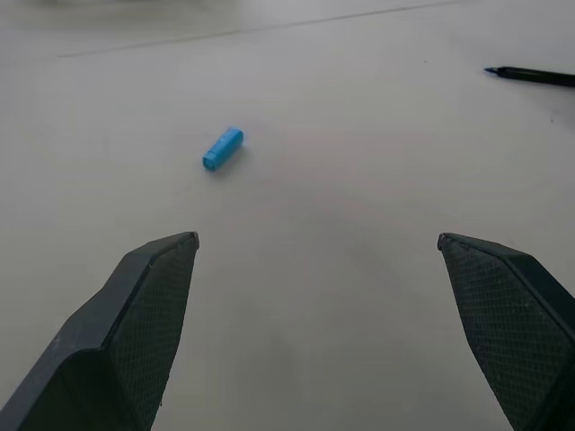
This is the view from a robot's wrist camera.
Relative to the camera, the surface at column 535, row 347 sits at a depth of 6.3 cm.
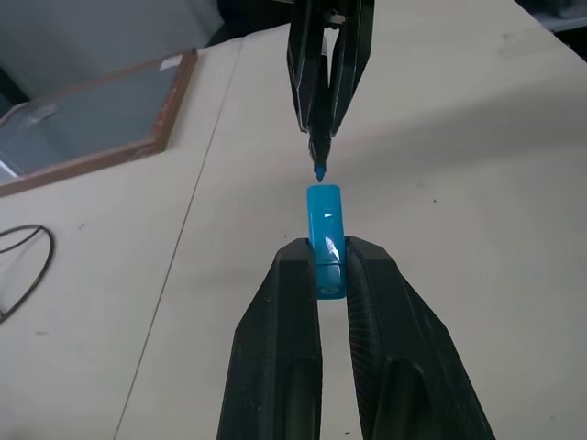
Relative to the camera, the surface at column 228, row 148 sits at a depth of 39.0 cm.
